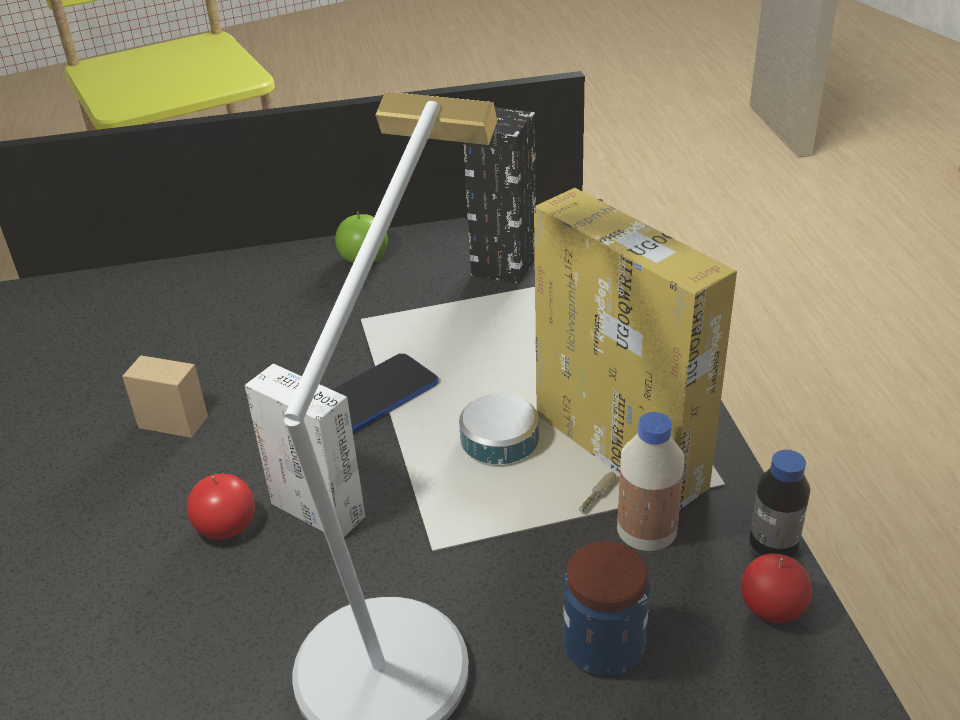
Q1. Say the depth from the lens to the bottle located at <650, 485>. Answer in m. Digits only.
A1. 1.0

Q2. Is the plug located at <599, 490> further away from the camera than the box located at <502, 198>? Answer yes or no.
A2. No

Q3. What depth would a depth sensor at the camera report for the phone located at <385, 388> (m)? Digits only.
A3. 1.2

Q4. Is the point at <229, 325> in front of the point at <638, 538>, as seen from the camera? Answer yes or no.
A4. No

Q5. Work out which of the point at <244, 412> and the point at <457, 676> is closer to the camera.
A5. point at <457, 676>

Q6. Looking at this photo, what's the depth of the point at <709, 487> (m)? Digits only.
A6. 1.1

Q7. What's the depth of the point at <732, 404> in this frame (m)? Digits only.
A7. 2.3

